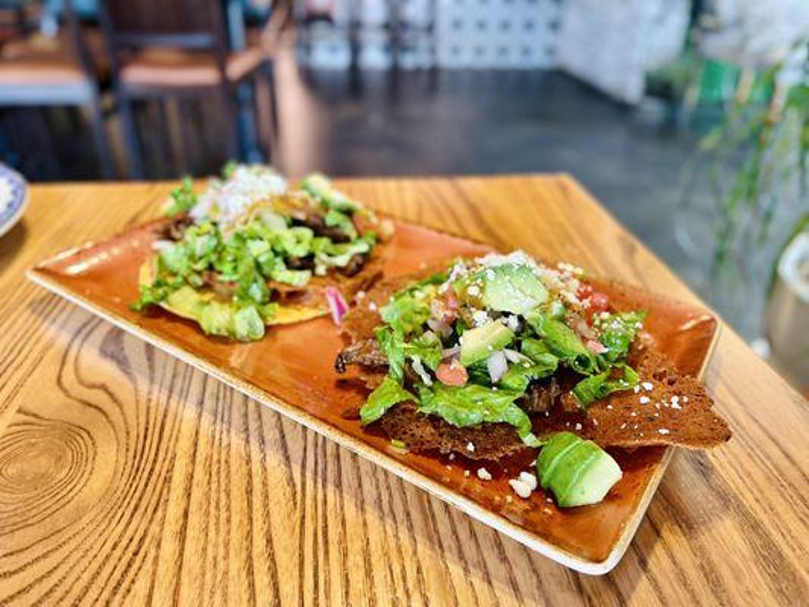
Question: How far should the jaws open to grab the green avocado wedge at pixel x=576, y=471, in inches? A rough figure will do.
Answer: 1

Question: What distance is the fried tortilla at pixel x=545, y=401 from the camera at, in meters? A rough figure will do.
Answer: 0.35

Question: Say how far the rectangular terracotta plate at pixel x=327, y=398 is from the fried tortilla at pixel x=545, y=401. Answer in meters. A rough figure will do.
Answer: 0.09

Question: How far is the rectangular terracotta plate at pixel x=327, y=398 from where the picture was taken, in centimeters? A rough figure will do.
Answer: 37

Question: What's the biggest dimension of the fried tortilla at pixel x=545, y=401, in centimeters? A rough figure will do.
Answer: 15

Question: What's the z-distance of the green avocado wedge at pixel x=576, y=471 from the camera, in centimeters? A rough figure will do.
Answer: 32

